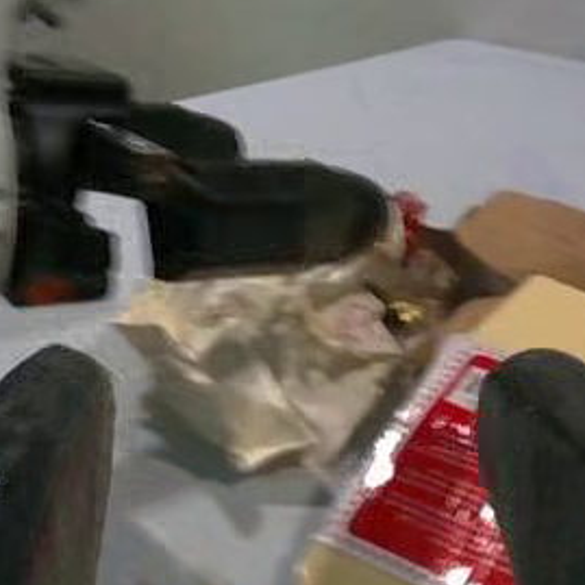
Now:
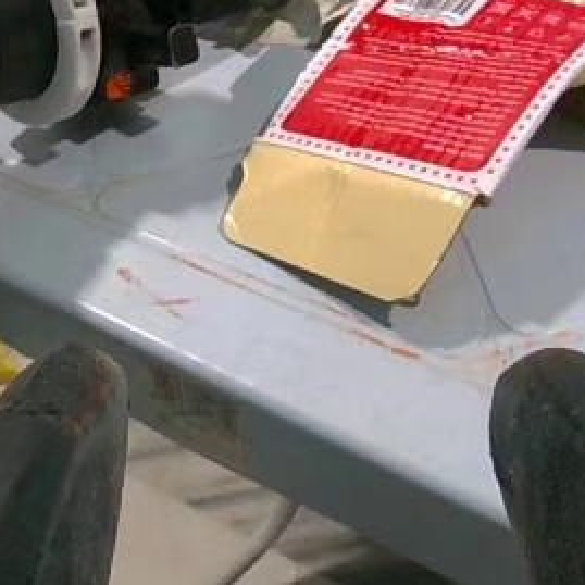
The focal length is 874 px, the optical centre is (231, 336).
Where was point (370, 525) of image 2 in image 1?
out of view
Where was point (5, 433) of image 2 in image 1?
on the gripper
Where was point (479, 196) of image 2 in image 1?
out of view
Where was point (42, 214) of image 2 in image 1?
hidden
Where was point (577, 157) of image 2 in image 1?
out of view
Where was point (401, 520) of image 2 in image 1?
out of view
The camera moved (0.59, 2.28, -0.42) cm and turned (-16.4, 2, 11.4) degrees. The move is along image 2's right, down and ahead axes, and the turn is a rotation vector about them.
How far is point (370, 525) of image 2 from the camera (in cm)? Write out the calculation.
In image 1: out of view, so can't triangulate
Depth ≈ 22.6 cm
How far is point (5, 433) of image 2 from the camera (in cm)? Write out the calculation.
In image 1: it moves with the camera, so can't triangulate
Depth ≈ 7.5 cm
